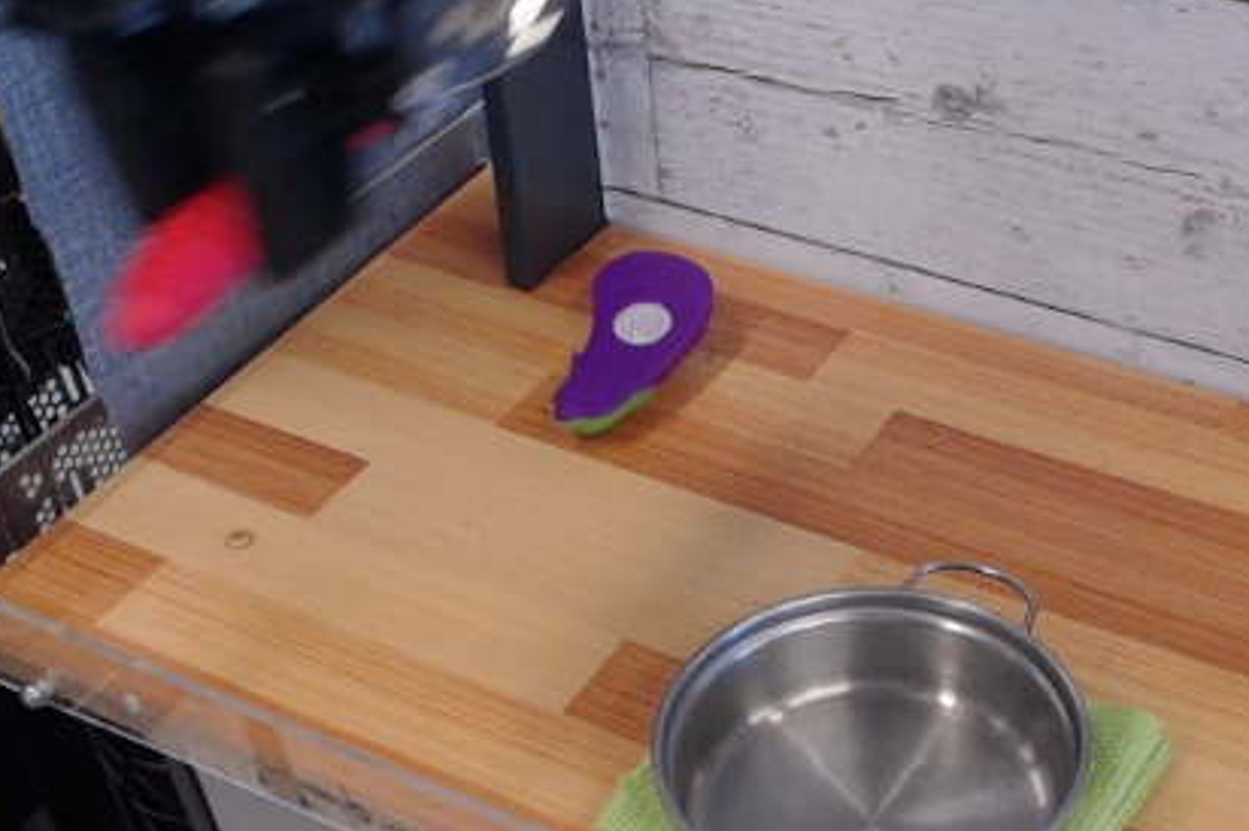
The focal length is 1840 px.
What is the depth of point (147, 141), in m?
0.37
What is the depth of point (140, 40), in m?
0.36
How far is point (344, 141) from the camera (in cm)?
37.4
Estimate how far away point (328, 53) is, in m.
0.35
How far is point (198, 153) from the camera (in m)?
0.39
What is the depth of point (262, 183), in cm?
35.8
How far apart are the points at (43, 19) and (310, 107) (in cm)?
6.5
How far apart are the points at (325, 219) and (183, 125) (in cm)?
3.4
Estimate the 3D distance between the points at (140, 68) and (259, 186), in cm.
3.6
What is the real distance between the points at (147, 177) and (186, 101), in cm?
1.8
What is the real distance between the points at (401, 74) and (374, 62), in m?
0.005
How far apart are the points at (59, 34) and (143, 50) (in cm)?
1.5
